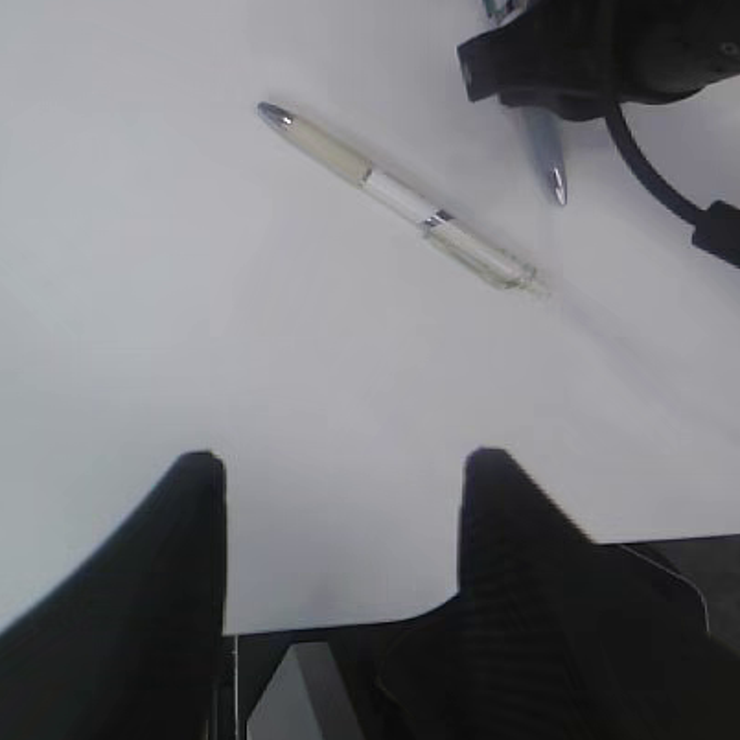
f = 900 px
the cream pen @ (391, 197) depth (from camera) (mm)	381
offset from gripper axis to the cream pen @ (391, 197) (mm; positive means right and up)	23, -32
